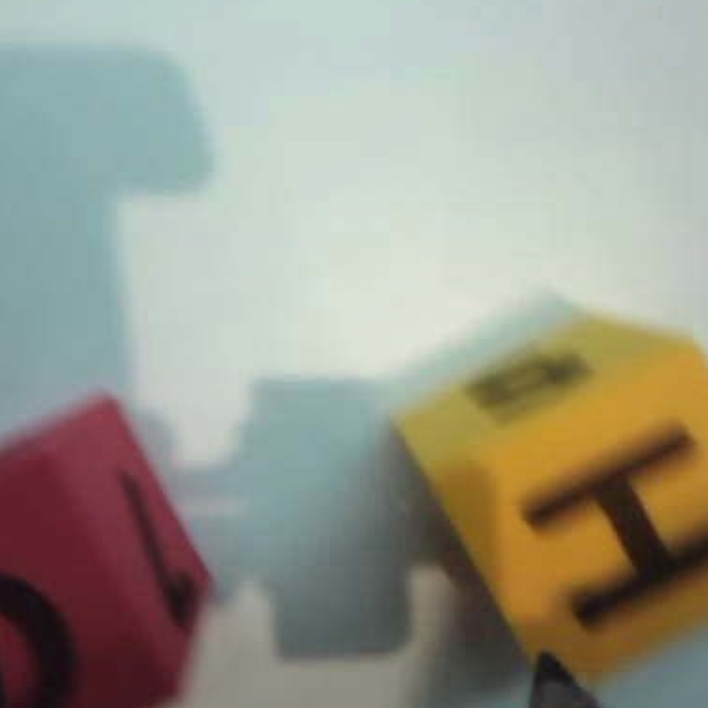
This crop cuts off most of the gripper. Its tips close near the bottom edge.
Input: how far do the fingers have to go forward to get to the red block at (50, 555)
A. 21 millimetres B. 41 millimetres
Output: B.
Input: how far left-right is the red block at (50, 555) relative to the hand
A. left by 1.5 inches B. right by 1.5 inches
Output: A.
